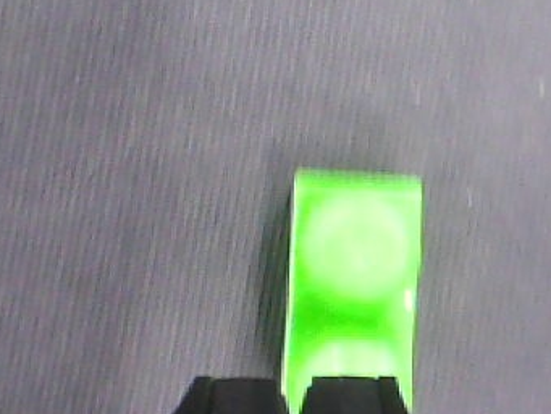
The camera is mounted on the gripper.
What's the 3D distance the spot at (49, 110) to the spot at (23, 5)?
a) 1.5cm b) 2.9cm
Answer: b) 2.9cm
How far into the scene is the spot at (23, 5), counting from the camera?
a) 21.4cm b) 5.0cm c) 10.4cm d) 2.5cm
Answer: a) 21.4cm
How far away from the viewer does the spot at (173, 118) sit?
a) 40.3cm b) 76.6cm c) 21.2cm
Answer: c) 21.2cm
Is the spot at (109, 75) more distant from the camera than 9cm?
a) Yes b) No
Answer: a) Yes
